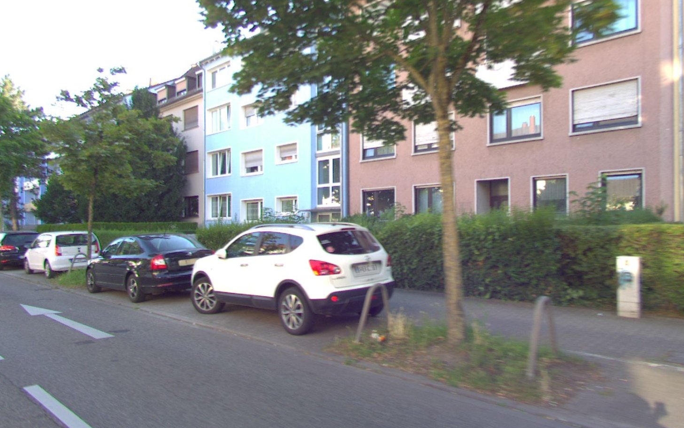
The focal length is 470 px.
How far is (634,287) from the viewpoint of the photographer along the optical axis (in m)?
7.22

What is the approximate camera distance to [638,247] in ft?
25.6

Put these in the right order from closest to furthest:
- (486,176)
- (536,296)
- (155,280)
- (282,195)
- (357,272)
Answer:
(357,272) → (536,296) → (155,280) → (486,176) → (282,195)

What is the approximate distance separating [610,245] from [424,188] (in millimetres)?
11676

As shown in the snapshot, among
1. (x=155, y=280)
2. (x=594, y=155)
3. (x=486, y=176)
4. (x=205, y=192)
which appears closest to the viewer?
(x=155, y=280)

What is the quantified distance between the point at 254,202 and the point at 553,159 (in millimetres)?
17098

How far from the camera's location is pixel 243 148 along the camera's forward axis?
28439 mm

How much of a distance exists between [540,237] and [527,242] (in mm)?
244

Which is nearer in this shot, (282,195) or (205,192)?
(282,195)

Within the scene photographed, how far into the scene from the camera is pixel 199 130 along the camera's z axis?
107 feet

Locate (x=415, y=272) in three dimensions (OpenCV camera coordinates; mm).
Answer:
(1621, 1244, 10309)

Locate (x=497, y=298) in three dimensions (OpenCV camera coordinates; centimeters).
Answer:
(311, 164, 921)

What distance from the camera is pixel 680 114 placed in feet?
42.7

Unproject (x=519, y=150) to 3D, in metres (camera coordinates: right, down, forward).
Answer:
(6.35, -2.19, 16.48)

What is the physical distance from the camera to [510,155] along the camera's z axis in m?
16.7

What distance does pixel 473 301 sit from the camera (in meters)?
9.29

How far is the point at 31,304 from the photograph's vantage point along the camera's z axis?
10832 mm

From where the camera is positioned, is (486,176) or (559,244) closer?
(559,244)

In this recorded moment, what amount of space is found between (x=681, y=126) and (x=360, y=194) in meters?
12.6

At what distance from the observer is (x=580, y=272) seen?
28.7ft

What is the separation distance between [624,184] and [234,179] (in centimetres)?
2130

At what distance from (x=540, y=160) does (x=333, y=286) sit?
39.3 ft
